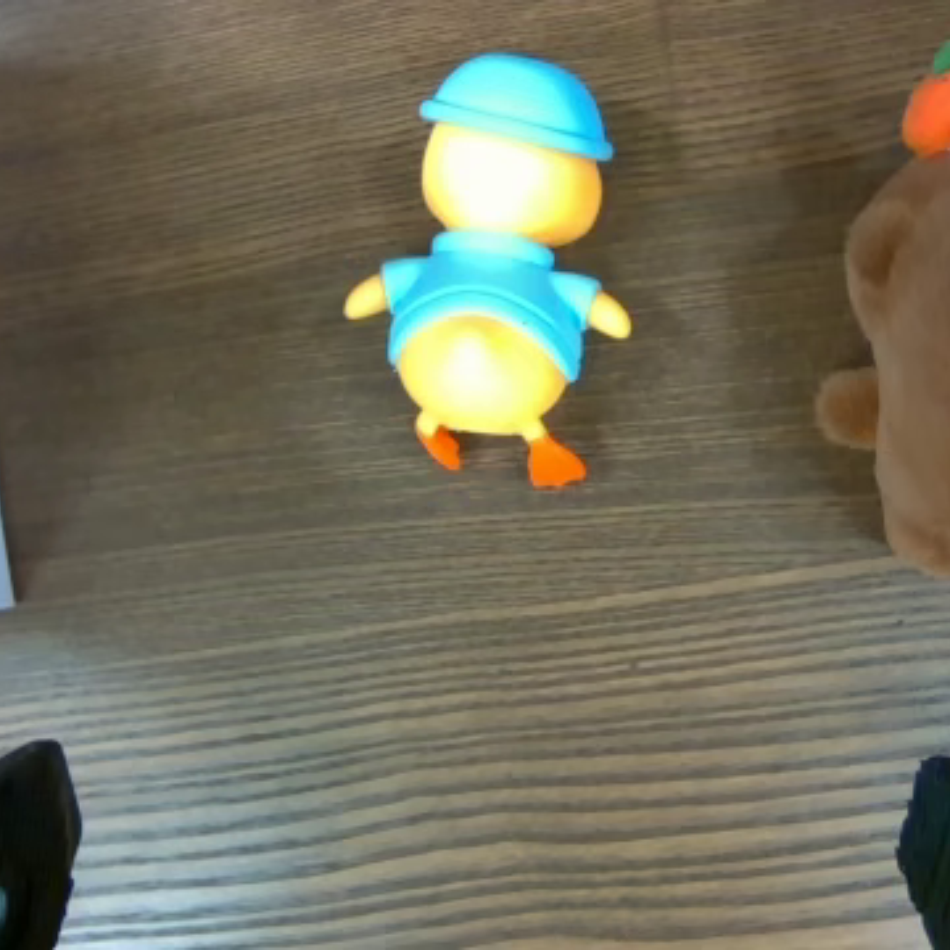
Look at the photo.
To aim the arm at the blue hat, jog it 0cm to the right and 7cm up.
In the wrist camera view, aligning the jaws with the duck @ column 492, row 312 takes a move of 0cm to the left and 2cm up.
The approach depth from the fingertips to the duck @ column 492, row 312 is about 14cm.
